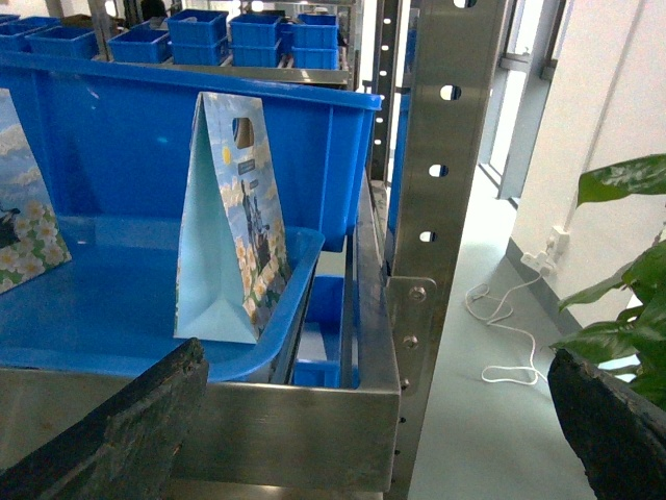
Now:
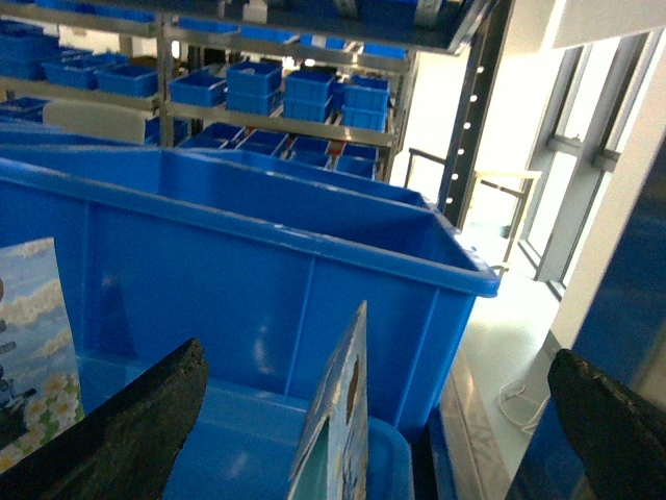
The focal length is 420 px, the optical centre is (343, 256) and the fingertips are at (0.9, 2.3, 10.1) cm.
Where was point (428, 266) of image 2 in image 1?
[321, 90]
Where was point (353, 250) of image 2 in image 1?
[260, 86]
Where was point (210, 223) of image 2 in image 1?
[140, 76]
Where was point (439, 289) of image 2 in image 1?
[332, 107]
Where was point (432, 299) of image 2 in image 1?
[329, 118]
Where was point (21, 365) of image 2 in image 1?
[3, 186]
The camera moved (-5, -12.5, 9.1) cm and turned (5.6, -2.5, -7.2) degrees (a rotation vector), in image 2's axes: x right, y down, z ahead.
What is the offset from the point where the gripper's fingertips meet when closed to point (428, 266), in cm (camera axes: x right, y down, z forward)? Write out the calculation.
Same point in image 1: (321, 90)
Lens distortion: small
Corrected for the turn = (321, 90) rotated by (-5.6, 2.5, 7.2) degrees = (357, 136)
Shift in y = 136 - 266 = -130 px
Pixels from centre = 136 - 256 = -120 px
Depth = (focal length * move down - pixels from centre * move ahead) / shift = (420 * (-12.5) - (-120) * 9.1) / (-130) = (-5250 - (-1092)) / (-130) = -4158 / (-130) = 32.0 cm
Right of the camera = (x - centre x) * depth / focal length = (428 - 343) * 32.0 / 420 = 6.5 cm
Down from the camera = (y - centre y) * depth / focal length = (266 - 256) * 32.0 / 420 = 0.8 cm
Offset = (right, down, depth) - fingertips = (6.5, 0.8, 32.0) - (0.9, 2.3, 10.1) = (5.6, -1.5, 21.9) cm
Would the fingertips close on that exact spot? no
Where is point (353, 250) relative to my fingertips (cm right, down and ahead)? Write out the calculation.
Same point in image 1: (260, 86)
Lens distortion: small
Corrected for the turn = (260, 86) rotated by (-5.6, 2.5, 7.2) degrees = (300, 125)
Shift in y = 125 - 250 = -125 px
Pixels from centre = 125 - 256 = -131 px
Depth = (focal length * move down - pixels from centre * move ahead) / shift = (420 * (-12.5) - (-131) * 9.1) / (-125) = (-5250 - (-1192.1)) / (-125) = -4057.9 / (-125) = 32.5 cm
Right of the camera = (x - centre x) * depth / focal length = (353 - 343) * 32.5 / 420 = 0.8 cm
Down from the camera = (y - centre y) * depth / focal length = (250 - 256) * 32.5 / 420 = -0.5 cm
Offset = (right, down, depth) - fingertips = (0.8, -0.5, 32.5) - (0.9, 2.3, 10.1) = (-0.1, -2.8, 22.4) cm
Would the fingertips close on that exact spot? no
